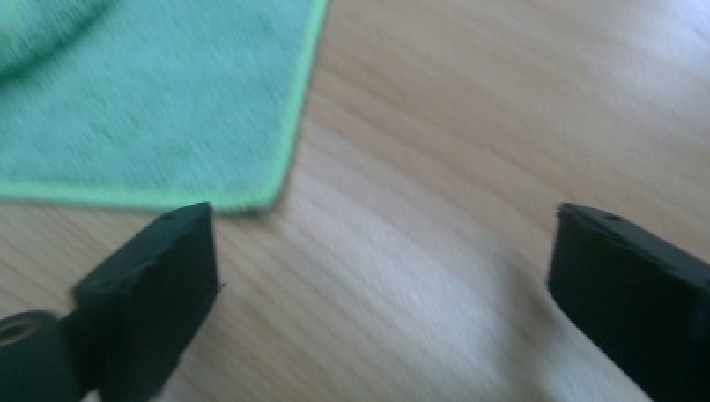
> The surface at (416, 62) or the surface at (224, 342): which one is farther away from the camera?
surface at (416, 62)
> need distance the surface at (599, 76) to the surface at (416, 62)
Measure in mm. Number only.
68
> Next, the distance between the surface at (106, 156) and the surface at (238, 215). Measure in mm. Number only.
55
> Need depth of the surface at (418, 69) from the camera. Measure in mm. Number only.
145
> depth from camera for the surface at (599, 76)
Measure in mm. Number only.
142
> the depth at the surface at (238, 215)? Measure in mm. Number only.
120
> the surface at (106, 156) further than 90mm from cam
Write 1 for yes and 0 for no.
1
